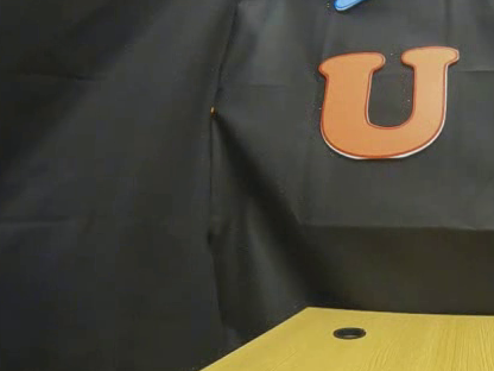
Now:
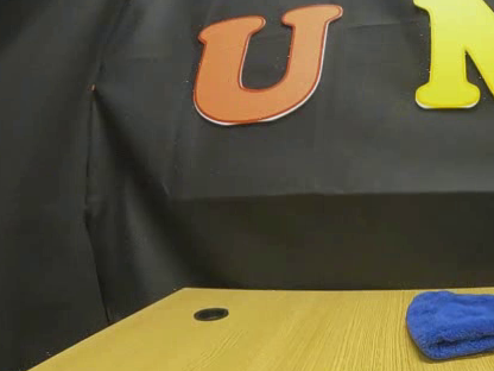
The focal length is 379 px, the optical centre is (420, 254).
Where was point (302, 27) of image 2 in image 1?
[422, 68]
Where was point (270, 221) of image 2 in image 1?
[400, 250]
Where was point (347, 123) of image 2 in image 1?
[473, 164]
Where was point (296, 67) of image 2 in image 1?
[421, 107]
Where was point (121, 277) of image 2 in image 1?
[243, 295]
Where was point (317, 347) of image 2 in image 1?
[464, 364]
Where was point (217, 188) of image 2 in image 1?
[349, 217]
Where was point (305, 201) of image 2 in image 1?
[435, 233]
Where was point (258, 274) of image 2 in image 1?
[384, 297]
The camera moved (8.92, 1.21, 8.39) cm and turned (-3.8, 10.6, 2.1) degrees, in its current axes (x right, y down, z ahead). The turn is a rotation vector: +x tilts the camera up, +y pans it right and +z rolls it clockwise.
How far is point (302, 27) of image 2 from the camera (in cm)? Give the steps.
In image 1: (422, 68)
Lens distortion: too large to triangulate
Estimated depth ≈ 58.3 cm
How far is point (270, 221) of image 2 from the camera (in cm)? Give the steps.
In image 1: (400, 250)
Lens distortion: too large to triangulate
Estimated depth ≈ 62.2 cm
